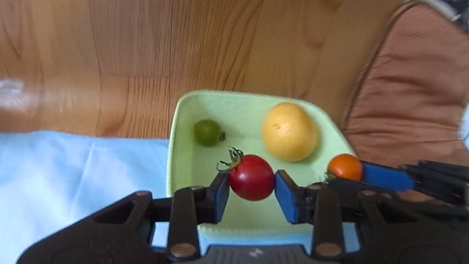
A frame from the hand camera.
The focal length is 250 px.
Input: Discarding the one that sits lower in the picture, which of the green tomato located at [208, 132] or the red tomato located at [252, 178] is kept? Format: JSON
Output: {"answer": "the green tomato"}
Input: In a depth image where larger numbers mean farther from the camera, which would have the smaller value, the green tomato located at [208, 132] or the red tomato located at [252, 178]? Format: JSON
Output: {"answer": "the red tomato"}
